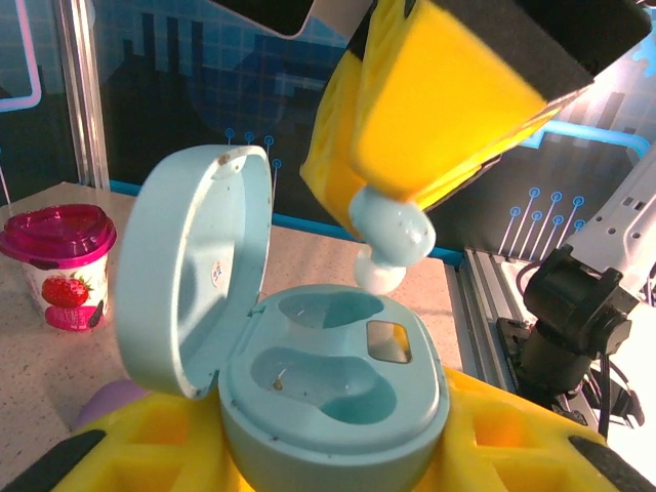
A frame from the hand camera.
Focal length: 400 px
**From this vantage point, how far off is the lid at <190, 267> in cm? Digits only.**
7.7

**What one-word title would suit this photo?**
Earbuds

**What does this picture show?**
Yellow robot grippers hold an open light blue earbud case and an earbud just above it, with a small strawberry-decorated cup on the table behind.

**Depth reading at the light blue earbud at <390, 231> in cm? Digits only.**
8.3

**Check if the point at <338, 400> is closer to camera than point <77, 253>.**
Yes

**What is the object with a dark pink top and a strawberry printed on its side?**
A small lidded cup

